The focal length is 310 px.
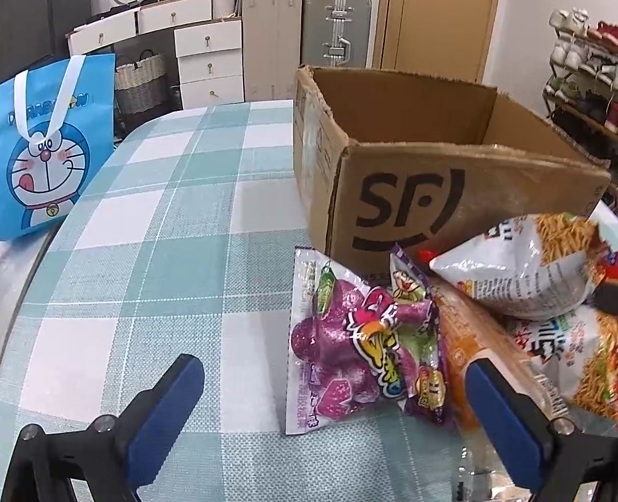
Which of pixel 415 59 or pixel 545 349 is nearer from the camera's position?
pixel 545 349

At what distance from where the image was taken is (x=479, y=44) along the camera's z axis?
1.794m

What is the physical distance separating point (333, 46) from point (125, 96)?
3.785 ft

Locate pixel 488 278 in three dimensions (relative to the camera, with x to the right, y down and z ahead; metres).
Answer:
(0.084, 0.012, 0.129)

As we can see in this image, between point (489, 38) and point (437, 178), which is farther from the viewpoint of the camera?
point (489, 38)

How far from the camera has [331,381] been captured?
13.0cm

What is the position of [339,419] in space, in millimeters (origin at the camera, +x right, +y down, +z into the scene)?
(14, 82, 137)

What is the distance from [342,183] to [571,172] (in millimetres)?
139

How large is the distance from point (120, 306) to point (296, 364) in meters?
0.132

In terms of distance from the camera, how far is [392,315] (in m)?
0.119

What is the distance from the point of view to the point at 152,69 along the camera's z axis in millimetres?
1348

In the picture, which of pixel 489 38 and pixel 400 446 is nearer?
pixel 400 446

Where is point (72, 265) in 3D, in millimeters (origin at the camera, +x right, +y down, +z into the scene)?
(-201, 9, 209)

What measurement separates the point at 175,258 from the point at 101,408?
119 millimetres

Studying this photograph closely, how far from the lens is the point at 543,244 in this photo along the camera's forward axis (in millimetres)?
106

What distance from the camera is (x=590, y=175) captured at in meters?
0.134

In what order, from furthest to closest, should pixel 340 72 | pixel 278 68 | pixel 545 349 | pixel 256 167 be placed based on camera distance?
pixel 278 68 → pixel 256 167 → pixel 340 72 → pixel 545 349

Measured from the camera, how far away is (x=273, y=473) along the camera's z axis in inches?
4.60

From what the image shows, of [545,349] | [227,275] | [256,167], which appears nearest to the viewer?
[545,349]

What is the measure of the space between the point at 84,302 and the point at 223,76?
1.616 meters

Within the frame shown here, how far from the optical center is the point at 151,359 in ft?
0.516

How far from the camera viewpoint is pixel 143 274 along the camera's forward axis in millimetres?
204

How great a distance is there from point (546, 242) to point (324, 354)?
0.108 meters
